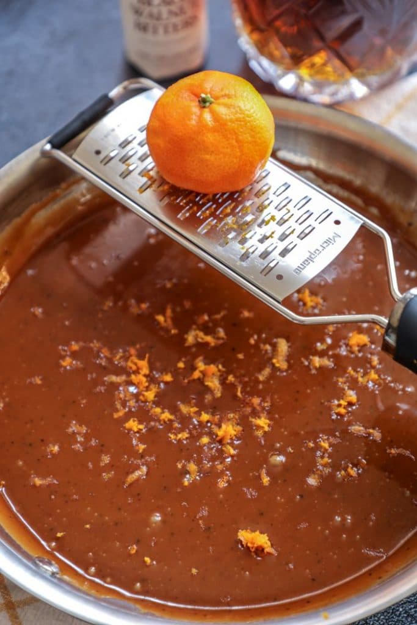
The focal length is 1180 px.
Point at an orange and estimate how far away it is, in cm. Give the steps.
Location: (210, 132)
Opposite edges: (148, 144), (272, 121)
Size in the image = √((272 − 148)² + (144 − 121)²) = 126 px
Real size ≈ 5.8 cm
Distance from the camera = focal length × real size ÷ size in the image = 1180 × 5.8 ÷ 126 = 54.3 cm
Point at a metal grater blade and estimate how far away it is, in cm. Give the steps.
Location: (222, 224)
Opposite edges: (82, 141), (332, 259)
Size in the image = √((332 − 82)² + (259 − 141)²) = 276 px
Real size ≈ 13.1 cm
Distance from the camera = focal length × real size ÷ size in the image = 1180 × 13.1 ÷ 276 = 56.0 cm
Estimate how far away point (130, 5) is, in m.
0.649
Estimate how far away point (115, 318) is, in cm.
58.3
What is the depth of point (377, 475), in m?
0.535
